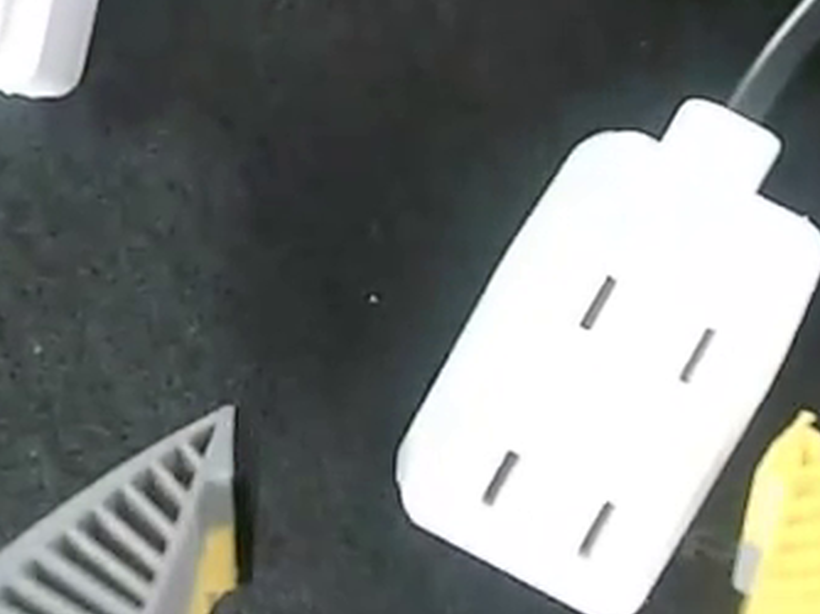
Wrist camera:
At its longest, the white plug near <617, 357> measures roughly 2in.
